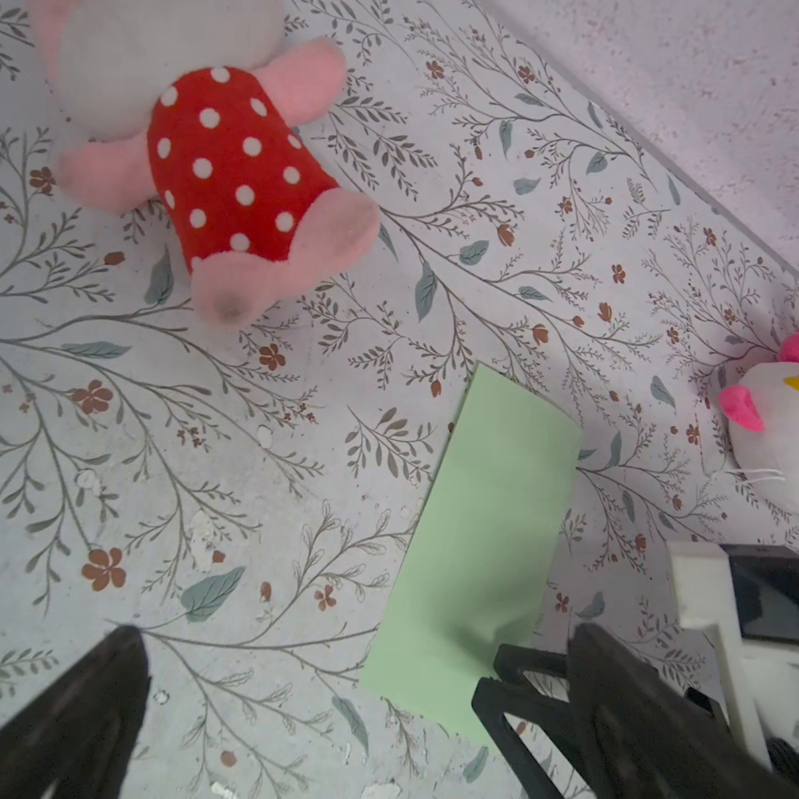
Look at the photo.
### What movement along the gripper's own three axes takes its tips to the red-dotted plush seen at (239, 174)? Use m.
left: 0.051 m; up: 0.081 m; forward: 0.153 m

